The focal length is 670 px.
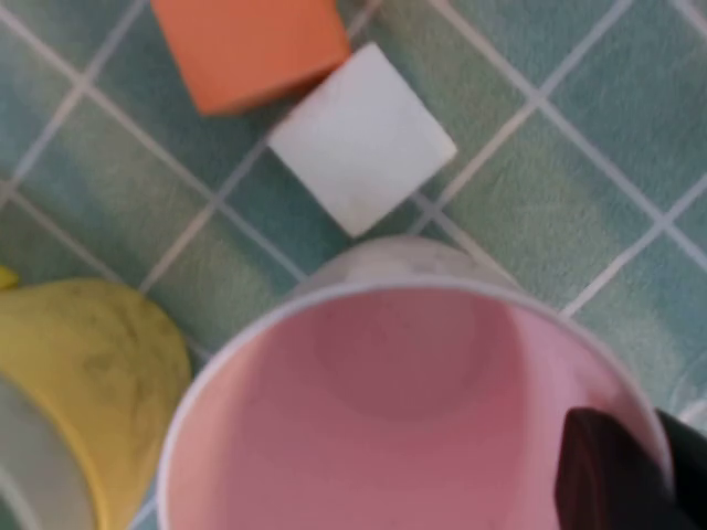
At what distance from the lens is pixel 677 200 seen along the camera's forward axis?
0.650 feet

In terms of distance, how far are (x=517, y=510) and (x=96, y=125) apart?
6.30 inches

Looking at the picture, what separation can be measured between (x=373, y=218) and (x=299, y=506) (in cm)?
7.3

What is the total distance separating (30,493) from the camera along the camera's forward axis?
0.379 feet

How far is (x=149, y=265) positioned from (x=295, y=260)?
47mm

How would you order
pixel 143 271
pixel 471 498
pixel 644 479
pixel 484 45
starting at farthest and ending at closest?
pixel 143 271
pixel 484 45
pixel 471 498
pixel 644 479

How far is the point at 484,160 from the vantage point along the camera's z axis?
0.649 ft

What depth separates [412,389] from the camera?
7.68 inches

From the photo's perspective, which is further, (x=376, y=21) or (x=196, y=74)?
(x=376, y=21)

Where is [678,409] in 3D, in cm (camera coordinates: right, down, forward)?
(10.5, 4.2, 21.1)

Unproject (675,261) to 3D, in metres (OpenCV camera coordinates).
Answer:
(0.099, -0.004, 0.202)

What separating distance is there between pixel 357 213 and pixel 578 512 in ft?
0.312

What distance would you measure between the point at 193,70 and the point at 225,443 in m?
0.090

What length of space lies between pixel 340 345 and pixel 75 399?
0.264 ft

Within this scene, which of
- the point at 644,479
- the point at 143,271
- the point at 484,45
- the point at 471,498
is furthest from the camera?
the point at 143,271

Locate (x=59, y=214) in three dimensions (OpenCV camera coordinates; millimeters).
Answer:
(-90, -19, 212)

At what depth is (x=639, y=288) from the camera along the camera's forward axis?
0.205 m

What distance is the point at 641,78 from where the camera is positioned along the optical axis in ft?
0.632

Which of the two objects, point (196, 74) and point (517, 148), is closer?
point (196, 74)

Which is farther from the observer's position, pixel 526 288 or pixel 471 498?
pixel 526 288

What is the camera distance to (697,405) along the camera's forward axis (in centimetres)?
21.1

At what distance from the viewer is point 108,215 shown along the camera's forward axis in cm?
21.1

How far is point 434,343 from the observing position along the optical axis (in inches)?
7.82
